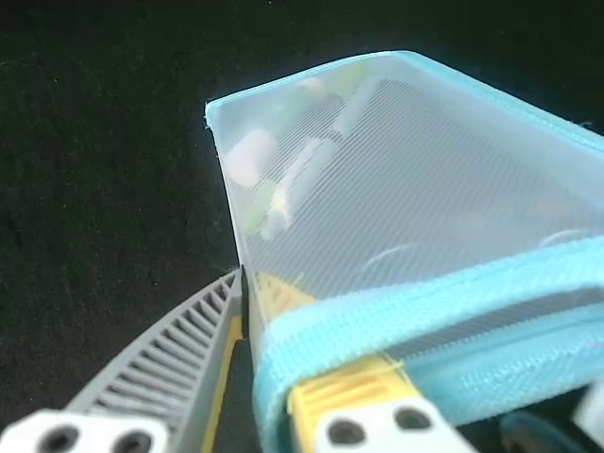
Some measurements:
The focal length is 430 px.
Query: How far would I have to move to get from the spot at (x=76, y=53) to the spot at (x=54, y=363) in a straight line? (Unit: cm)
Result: ~19.9 cm
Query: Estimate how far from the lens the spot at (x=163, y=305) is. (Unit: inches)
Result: ~10.4 in
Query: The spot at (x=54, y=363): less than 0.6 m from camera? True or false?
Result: true
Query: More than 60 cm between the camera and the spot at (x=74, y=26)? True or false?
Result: false
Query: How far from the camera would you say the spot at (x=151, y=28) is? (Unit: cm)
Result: ~27.7 cm
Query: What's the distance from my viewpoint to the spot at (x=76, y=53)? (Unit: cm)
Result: ~27.9 cm
